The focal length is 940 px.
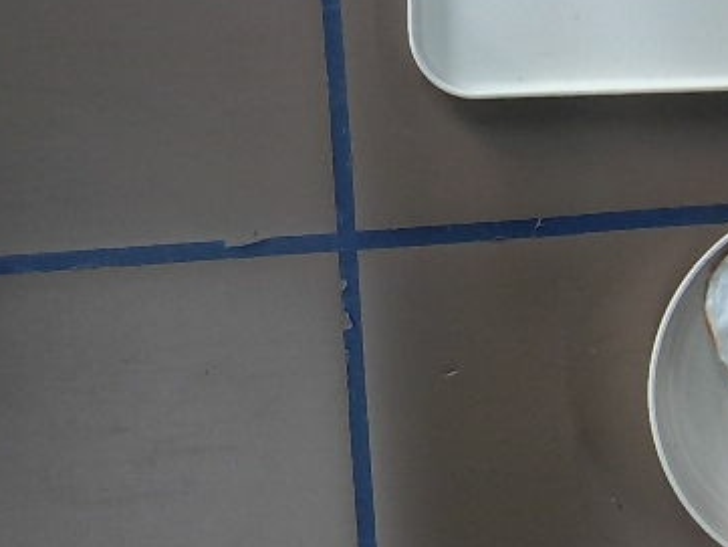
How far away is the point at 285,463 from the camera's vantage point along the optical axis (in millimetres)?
494

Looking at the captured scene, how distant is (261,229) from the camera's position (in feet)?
1.61

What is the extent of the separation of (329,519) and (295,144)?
19.9cm

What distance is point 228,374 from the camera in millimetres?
493

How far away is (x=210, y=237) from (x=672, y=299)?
9.32 inches

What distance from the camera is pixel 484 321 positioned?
49.0 cm

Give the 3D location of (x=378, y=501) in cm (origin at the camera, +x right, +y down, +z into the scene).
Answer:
(0.8, 12.1, 49.4)

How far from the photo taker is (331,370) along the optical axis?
492 millimetres

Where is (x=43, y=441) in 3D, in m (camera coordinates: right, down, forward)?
(-0.170, 0.089, 0.496)

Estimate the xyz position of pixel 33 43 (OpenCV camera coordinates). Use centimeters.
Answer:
(-17.1, -11.9, 48.9)

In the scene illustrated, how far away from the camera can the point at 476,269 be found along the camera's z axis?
1.606 feet

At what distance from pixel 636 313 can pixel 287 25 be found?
0.23m

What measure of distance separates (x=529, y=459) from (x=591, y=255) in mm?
112

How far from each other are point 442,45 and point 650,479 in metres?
0.25

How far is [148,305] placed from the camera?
493 mm

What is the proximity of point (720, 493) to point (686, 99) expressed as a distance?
20.5cm

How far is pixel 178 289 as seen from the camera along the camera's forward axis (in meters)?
0.49

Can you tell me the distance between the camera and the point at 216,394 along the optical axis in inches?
19.43
